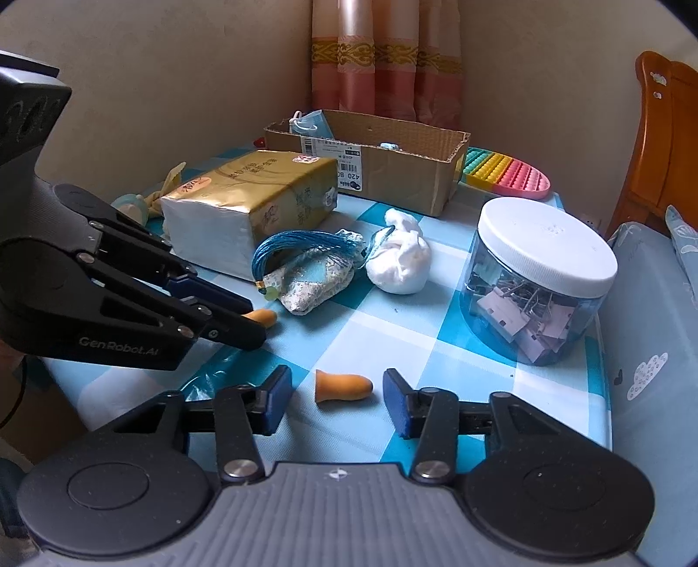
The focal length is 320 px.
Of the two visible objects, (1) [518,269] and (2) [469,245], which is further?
(2) [469,245]

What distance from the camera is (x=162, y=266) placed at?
16.4 centimetres

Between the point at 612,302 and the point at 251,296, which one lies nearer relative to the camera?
the point at 251,296

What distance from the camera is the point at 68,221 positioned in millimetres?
113

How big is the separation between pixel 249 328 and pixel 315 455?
0.253 feet

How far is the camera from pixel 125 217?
0.526ft

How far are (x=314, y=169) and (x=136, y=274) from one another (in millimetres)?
165

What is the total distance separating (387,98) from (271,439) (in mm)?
704

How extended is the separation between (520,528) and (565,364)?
0.186 metres

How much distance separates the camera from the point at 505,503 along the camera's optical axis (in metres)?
0.041

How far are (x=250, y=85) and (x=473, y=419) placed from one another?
2.111ft

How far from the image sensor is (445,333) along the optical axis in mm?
198

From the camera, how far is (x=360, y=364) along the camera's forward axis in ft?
0.591

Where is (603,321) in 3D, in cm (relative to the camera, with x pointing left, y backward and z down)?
(-75.2, -68.6, 6.4)

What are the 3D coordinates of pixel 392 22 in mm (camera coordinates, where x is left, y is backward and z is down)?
(-114, -487, -577)

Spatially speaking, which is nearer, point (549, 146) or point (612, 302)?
point (612, 302)

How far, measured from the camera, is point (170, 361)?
0.379 ft

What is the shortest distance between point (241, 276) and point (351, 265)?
0.266ft

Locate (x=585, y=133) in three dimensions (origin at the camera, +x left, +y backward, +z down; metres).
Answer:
(-0.851, -0.757, -0.568)

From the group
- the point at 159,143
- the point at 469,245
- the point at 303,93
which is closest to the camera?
the point at 469,245

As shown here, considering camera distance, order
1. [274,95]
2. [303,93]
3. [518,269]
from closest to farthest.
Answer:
[518,269]
[274,95]
[303,93]

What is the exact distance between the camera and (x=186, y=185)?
0.767ft

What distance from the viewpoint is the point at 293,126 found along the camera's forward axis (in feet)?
1.117
